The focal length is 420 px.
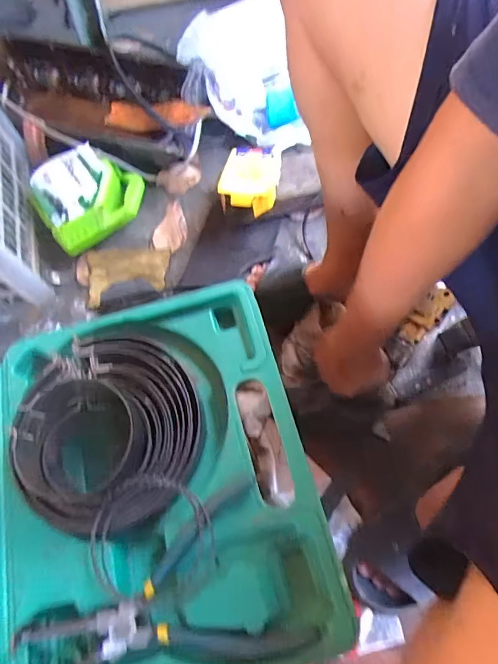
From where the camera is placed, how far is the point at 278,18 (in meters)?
0.80

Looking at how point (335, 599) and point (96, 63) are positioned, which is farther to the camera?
point (96, 63)

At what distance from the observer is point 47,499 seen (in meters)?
0.28

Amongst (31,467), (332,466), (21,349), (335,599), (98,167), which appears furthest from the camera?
(98,167)

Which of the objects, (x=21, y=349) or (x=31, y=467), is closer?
(x=31, y=467)

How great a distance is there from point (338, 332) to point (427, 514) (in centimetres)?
27.3

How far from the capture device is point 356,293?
441 millimetres

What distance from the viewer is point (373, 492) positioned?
2.049 feet

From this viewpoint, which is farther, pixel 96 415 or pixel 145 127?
pixel 145 127

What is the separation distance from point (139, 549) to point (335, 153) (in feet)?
1.34

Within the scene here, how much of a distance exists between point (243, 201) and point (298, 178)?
0.13m

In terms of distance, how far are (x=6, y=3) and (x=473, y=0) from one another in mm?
893

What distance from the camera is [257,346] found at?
1.091ft

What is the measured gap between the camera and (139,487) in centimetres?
28.2

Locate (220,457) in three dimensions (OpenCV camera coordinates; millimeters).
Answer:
(-21, 92, 309)

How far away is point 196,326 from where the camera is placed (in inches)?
14.04

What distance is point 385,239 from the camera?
35.4 centimetres

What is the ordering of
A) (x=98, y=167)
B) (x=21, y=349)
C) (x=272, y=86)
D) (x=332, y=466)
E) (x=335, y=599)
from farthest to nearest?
(x=272, y=86), (x=98, y=167), (x=332, y=466), (x=21, y=349), (x=335, y=599)

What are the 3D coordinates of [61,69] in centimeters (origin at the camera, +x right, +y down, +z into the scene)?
(-35.2, -49.3, 79.3)

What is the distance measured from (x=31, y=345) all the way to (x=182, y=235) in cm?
46.3

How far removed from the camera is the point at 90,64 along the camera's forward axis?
784 millimetres

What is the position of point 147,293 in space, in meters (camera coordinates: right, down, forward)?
(-0.171, -0.065, 0.710)

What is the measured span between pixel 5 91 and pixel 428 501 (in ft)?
3.23
